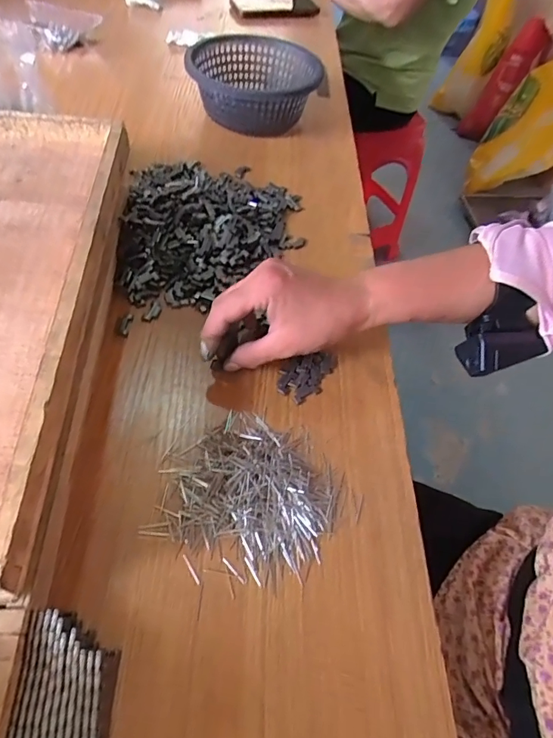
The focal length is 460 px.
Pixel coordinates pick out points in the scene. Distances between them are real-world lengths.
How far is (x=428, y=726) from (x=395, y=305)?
0.257 m

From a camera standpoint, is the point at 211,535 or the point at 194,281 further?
the point at 194,281

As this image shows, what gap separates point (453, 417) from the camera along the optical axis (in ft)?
4.366

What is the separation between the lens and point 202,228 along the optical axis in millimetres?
432

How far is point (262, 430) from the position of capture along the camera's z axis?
34.1 centimetres

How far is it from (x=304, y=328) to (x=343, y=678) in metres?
0.217

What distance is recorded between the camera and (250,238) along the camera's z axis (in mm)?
447

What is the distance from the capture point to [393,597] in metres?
0.285

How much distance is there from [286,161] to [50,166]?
0.286 metres

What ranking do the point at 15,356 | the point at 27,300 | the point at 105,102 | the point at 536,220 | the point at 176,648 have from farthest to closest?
the point at 536,220 → the point at 105,102 → the point at 27,300 → the point at 15,356 → the point at 176,648

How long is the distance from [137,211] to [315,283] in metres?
0.223

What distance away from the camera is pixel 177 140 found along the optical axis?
2.002 feet

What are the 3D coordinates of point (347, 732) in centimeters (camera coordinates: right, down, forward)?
(3.8, 19.4, 24.3)

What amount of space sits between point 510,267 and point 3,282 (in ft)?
1.188

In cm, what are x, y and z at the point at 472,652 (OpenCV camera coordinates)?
(13.5, 19.6, 31.4)

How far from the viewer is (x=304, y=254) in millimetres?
476

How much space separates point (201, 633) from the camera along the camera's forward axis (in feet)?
0.860

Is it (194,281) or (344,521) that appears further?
(194,281)

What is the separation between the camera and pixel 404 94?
1.214 m

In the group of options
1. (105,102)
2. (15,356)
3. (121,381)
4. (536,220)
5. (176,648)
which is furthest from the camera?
(536,220)

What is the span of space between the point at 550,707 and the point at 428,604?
0.074 meters

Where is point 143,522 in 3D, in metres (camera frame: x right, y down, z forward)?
(-0.087, 0.100, 0.297)

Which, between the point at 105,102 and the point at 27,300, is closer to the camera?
the point at 27,300
